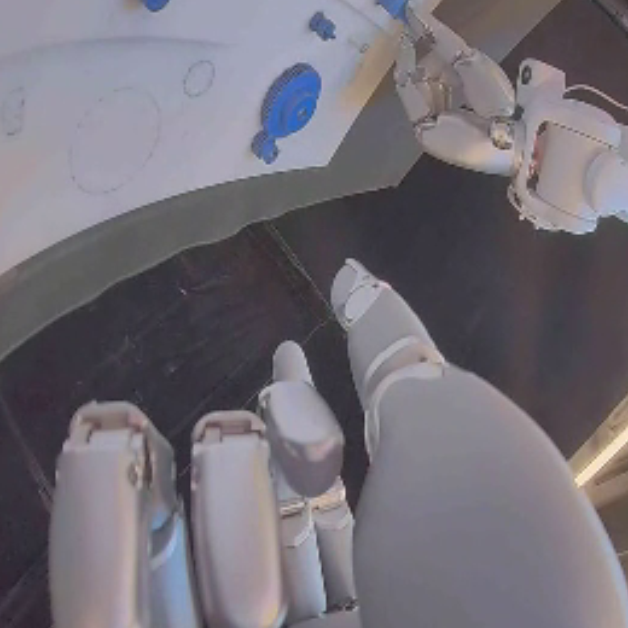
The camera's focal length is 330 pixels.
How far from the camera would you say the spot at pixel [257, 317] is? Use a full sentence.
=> The range from the camera to the spot at pixel [257, 317] is 89.7 cm.
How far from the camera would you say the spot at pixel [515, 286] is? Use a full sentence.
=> The range from the camera to the spot at pixel [515, 286] is 87.2 cm.
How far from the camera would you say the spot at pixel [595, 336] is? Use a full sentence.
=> The range from the camera to the spot at pixel [595, 336] is 82.6 cm.
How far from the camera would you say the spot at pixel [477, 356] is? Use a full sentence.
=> The range from the camera to the spot at pixel [477, 356] is 93.8 cm.
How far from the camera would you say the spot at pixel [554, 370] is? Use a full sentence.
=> The range from the camera to the spot at pixel [554, 370] is 88.5 cm.
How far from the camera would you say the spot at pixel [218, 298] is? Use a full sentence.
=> The range from the camera to the spot at pixel [218, 298] is 84.7 cm.
